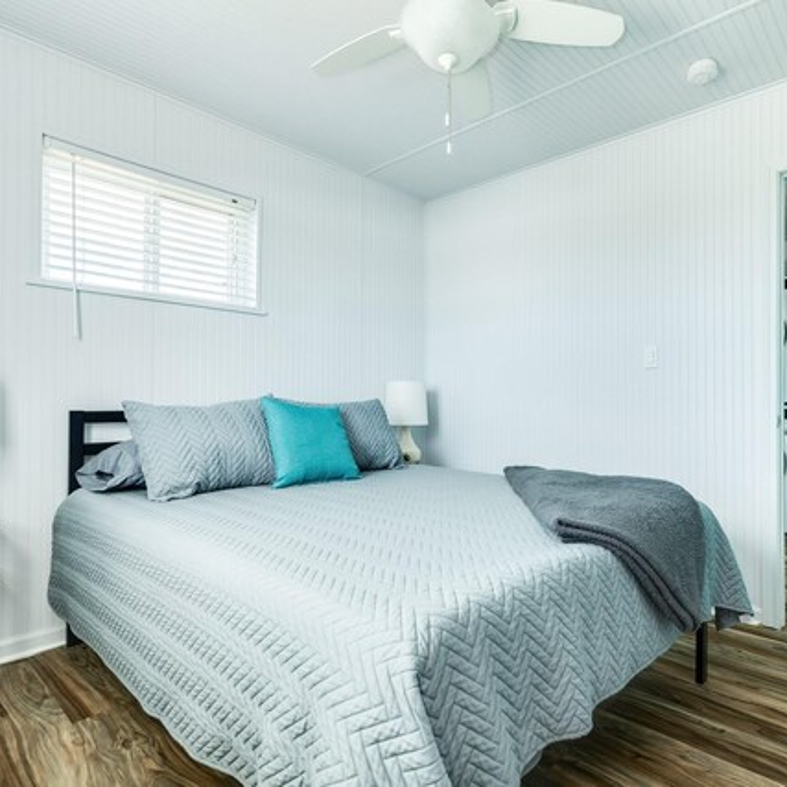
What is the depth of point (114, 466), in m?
2.240
